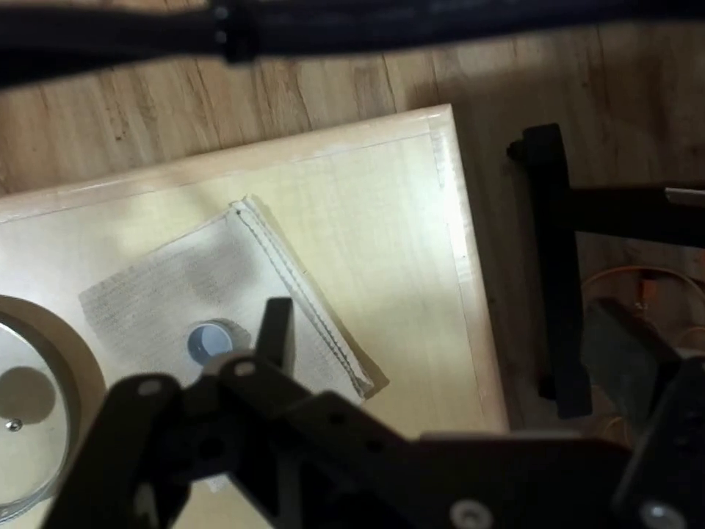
Between the surface at (665, 102) and the surface at (385, 450), the greater distance from the camera belongs to the surface at (665, 102).
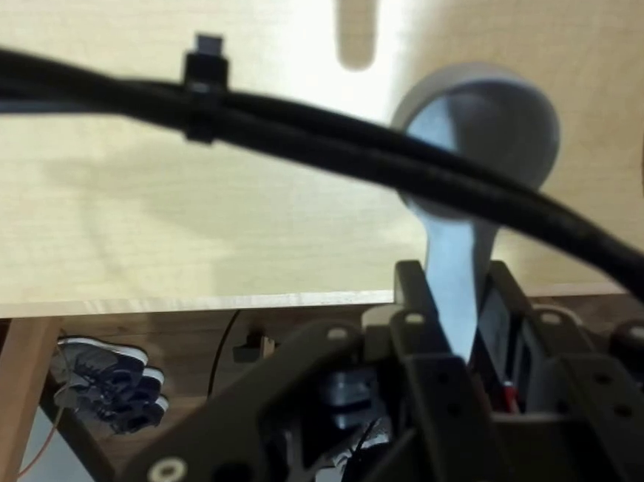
Between the surface at (318, 188) and the surface at (128, 413), the greater distance from the camera belongs to the surface at (128, 413).
